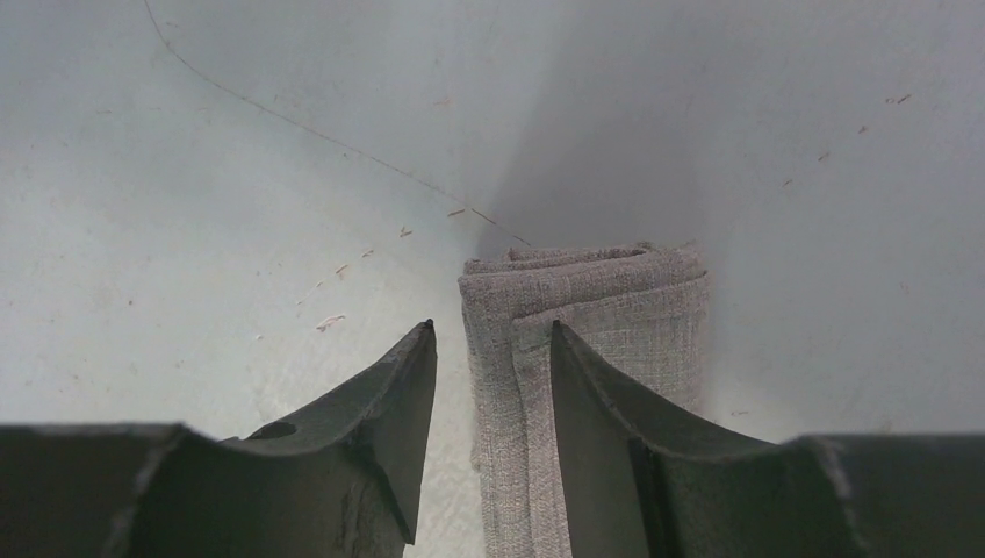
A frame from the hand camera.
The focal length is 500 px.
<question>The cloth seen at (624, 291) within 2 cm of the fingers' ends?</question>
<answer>no</answer>
